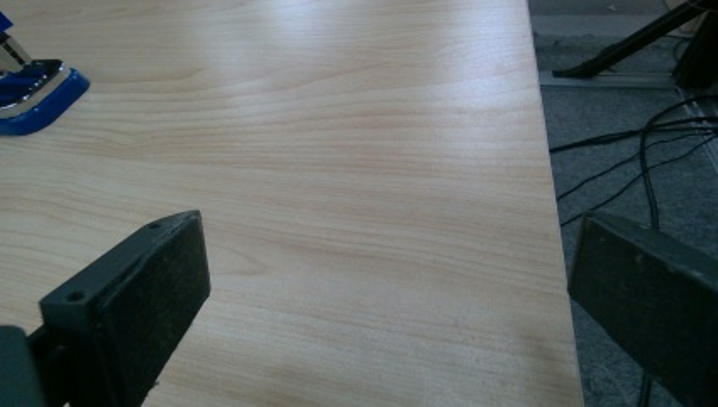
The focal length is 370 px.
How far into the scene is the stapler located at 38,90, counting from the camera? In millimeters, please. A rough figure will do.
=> 216 mm
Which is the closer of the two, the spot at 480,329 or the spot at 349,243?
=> the spot at 480,329
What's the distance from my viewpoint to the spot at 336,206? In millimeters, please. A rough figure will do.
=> 150 mm
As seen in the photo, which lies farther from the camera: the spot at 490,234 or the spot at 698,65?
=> the spot at 698,65
